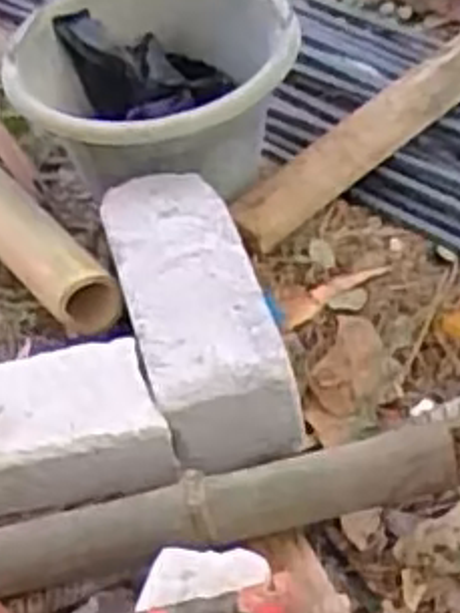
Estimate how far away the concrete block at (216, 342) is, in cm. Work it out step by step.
Endpoints: (156, 175), (244, 469)
Actual span ≈ 23.9 cm
Span in pixels = √((244 − 156)² + (469 − 175)²) = 307 px
Focal length ≈ 1120 px
Depth = focal length × actual span ÷ span in pixels = 1120 × 23.9 ÷ 307 = 87.2 cm
